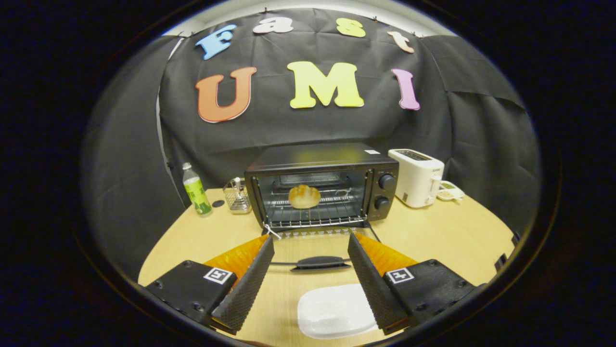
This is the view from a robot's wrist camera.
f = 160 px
Q: Cutting a taut straight cable from the camera to each object, which object, the oven door at <313, 250> or the toaster oven at <322, 185>, gets the longer cable?
A: the toaster oven
Q: If a visual-servo error is the white toaster at <417, 176>'s pixel position minus the bread roll at <304, 197>'s, does the x part of that error point right or left?
A: right
Q: Suppose the picture is spun 180°: on which side of the white toaster at <417, 176> does the bread roll at <304, 197> land, left or right?
A: right
Q: Suppose the green bottle at <196, 190> slid a tiny bit left within the picture. Would its on-screen distance from the toaster oven at <322, 185> grow?
A: yes
Q: If the oven door at <313, 250> slid into the green bottle at <196, 190>, which way would the green bottle at <196, 190> get knocked from the camera's view, right or left?
A: left
